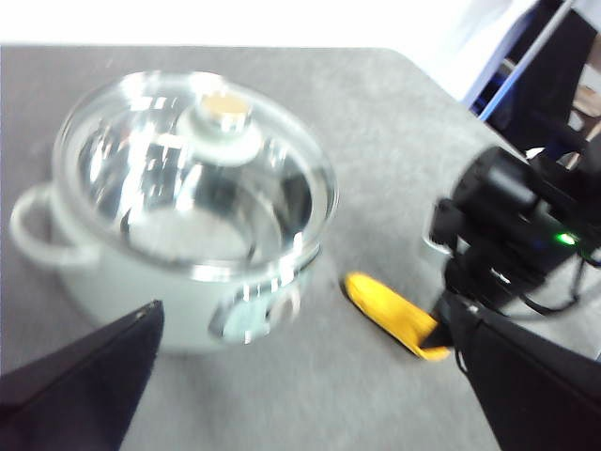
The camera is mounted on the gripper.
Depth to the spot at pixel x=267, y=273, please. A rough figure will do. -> 13 inches
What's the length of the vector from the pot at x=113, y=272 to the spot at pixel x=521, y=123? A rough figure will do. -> 64 inches
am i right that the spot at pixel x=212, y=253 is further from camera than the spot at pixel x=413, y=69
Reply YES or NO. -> NO
